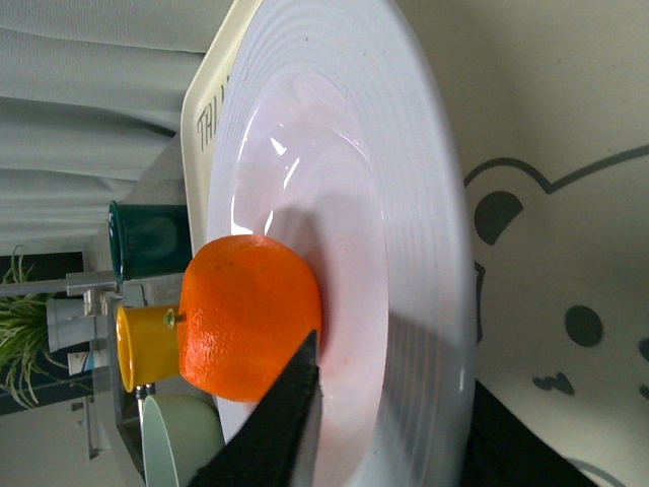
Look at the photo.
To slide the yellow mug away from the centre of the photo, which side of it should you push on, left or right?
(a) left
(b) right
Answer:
(b) right
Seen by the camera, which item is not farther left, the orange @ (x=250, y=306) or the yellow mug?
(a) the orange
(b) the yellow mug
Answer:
(a) the orange
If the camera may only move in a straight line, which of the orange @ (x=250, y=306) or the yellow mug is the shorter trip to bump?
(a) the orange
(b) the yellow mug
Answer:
(a) the orange
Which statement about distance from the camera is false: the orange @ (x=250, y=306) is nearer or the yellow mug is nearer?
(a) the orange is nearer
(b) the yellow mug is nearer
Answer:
(b) the yellow mug is nearer
